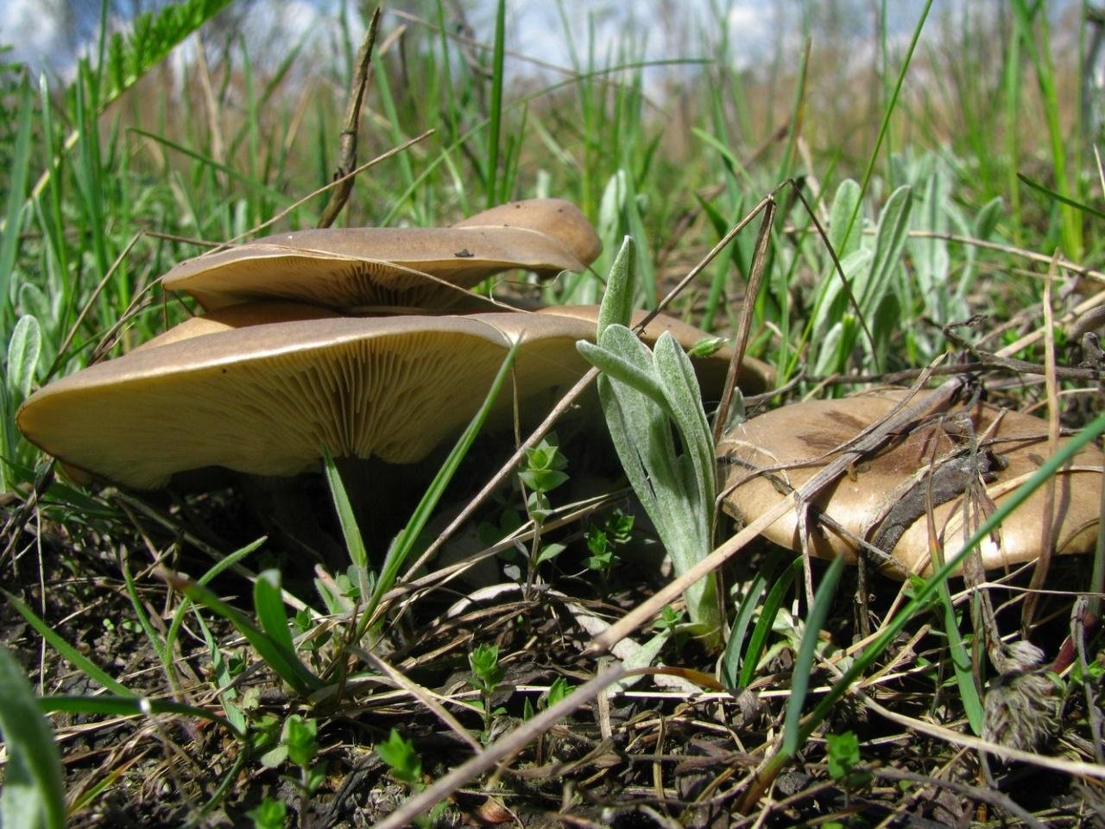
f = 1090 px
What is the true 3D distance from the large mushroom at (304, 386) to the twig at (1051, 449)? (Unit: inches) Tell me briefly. Around 4 inches.
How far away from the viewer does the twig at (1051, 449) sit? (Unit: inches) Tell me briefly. Roughly 6 inches.
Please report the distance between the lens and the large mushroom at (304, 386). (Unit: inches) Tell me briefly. The camera is 6 inches from the large mushroom at (304, 386).
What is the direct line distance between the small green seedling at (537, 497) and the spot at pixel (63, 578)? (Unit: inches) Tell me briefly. It comes to 4 inches.
